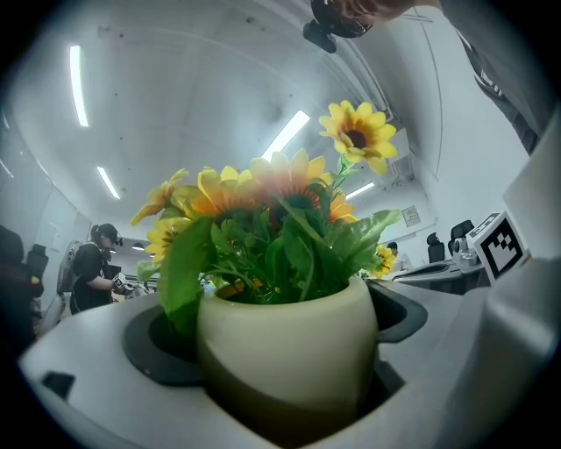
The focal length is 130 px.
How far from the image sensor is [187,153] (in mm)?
2293

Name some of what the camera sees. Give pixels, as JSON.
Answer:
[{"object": "small cream pot", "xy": [285, 351]}]

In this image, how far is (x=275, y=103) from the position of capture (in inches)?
67.79

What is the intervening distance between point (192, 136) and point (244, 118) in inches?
43.11

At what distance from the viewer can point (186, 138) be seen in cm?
200.7

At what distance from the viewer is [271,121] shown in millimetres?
2036

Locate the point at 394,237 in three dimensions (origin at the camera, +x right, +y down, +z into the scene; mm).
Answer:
(3614, 458, 3463)

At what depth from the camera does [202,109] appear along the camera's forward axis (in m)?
1.602

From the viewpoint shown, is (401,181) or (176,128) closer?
(176,128)

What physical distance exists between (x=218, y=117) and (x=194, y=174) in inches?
65.13

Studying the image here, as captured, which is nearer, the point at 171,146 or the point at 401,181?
the point at 171,146

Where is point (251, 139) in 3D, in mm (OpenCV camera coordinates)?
(-609, -1660, 2354)

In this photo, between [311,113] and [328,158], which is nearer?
[311,113]

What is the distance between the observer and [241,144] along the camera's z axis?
2.418 m

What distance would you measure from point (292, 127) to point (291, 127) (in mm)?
11

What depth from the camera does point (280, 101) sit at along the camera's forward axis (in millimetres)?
1698

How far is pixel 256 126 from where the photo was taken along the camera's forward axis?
2.103 m

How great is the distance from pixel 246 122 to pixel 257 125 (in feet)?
0.662
